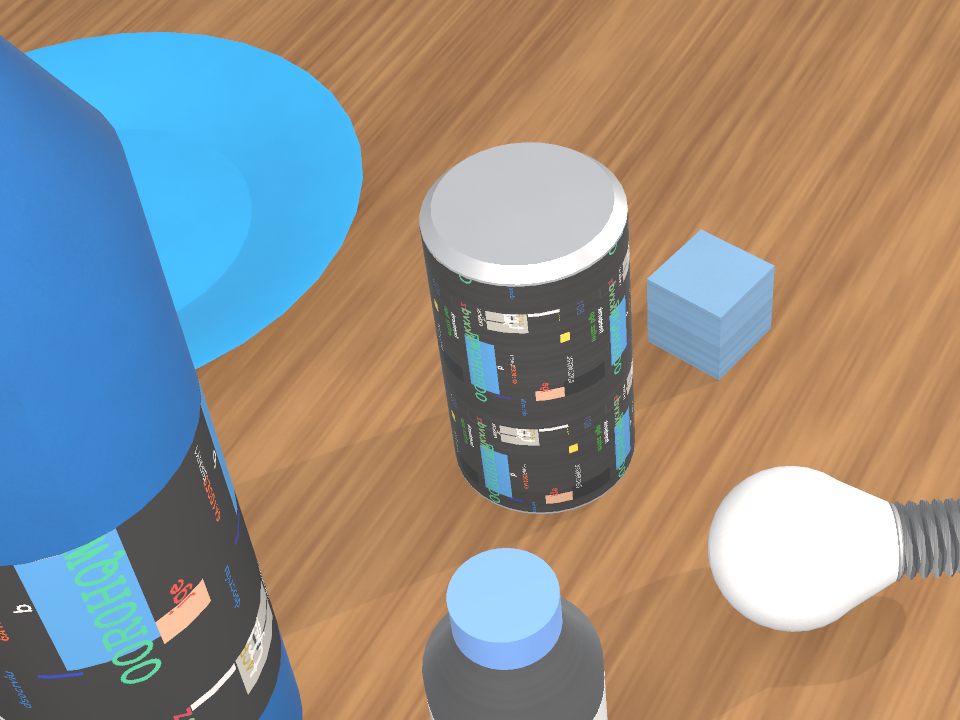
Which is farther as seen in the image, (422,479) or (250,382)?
(250,382)

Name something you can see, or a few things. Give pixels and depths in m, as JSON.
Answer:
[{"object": "can", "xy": [533, 323], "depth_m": 0.499}, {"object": "block", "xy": [710, 303], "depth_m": 0.591}]

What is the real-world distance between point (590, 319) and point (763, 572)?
0.095m

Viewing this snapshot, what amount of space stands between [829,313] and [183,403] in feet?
1.028

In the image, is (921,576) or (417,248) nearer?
(921,576)

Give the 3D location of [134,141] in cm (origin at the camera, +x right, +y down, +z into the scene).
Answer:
(-15.8, -10.0, 73.6)

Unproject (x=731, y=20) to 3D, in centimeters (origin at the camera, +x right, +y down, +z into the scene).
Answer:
(11.9, -16.1, 76.5)

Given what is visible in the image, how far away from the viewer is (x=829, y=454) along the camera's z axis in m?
0.582

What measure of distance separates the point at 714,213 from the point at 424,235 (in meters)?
0.206

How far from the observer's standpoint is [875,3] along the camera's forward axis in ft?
2.505

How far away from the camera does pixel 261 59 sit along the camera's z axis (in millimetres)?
742

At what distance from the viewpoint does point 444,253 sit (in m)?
0.497

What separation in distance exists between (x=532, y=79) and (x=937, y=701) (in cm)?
35.7

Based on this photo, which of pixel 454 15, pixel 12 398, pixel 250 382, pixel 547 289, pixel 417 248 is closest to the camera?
pixel 12 398

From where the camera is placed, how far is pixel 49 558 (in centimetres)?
38.5

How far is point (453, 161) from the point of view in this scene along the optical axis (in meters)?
0.712

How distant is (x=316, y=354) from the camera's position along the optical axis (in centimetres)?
63.9

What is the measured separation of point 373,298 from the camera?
658 mm
